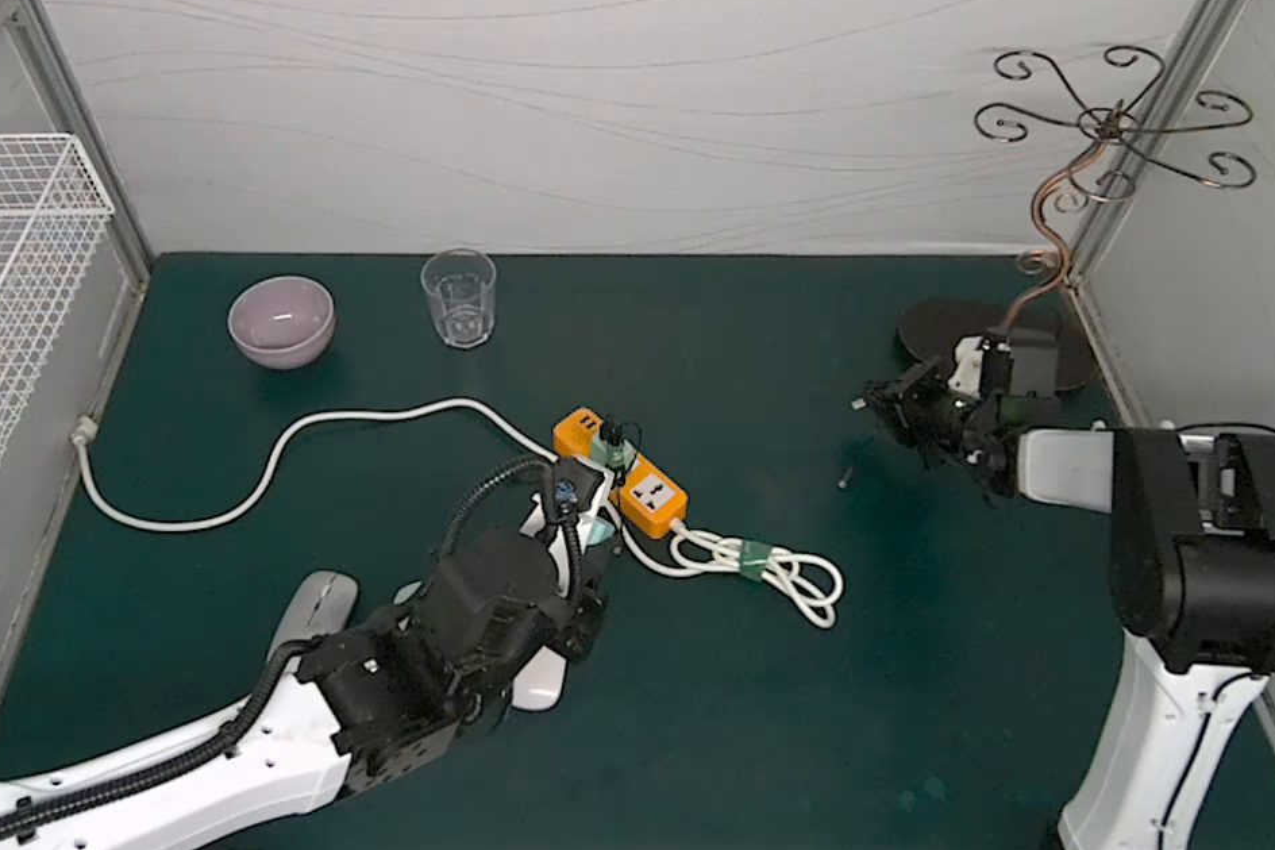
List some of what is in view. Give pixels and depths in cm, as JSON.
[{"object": "pink bowl", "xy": [281, 322], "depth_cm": 113.0}, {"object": "clear glass cup", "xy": [459, 284], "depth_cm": 115.9}]
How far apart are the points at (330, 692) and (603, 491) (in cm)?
21.9
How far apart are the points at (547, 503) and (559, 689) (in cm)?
33.2
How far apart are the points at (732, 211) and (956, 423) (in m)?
0.425
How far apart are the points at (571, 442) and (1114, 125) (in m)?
0.598
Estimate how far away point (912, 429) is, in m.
0.958
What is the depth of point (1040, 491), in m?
0.756
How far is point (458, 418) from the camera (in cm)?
108.2
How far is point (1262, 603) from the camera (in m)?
0.548
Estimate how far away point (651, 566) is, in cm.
96.9
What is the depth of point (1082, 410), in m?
1.105
